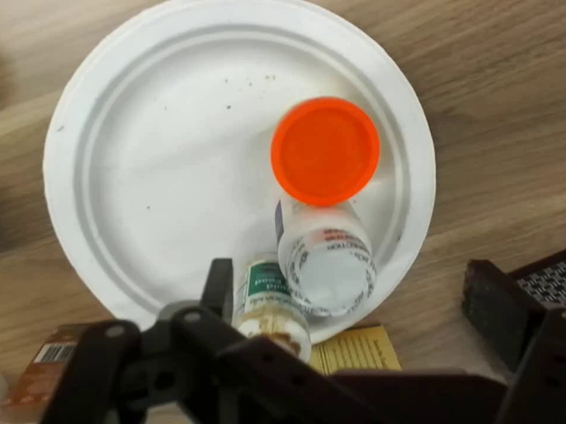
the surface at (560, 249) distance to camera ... 29.2 cm
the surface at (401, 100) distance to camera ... 23.4 cm
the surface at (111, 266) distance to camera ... 26.2 cm
